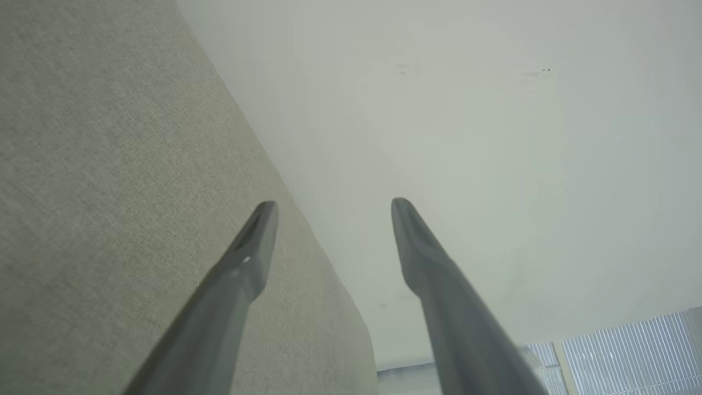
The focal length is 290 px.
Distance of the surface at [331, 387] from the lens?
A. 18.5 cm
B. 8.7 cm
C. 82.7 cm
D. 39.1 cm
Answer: D.
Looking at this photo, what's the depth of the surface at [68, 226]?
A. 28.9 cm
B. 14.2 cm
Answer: B.
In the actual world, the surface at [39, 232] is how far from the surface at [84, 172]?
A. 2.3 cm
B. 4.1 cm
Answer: B.
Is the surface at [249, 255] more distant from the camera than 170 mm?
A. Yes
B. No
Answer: B.
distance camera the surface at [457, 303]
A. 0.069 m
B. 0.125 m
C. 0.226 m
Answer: A.
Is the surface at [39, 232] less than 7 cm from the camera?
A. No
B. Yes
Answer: A.
